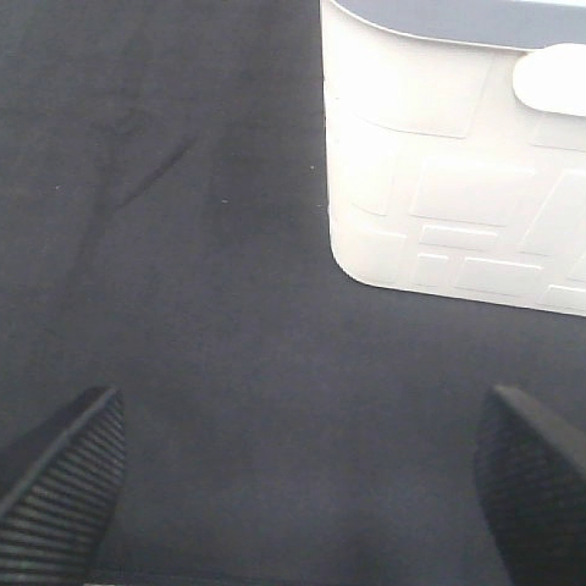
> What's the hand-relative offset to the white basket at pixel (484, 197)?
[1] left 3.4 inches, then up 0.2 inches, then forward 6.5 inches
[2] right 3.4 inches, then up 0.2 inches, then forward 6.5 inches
[2] right 3.4 inches, then up 0.2 inches, then forward 6.5 inches
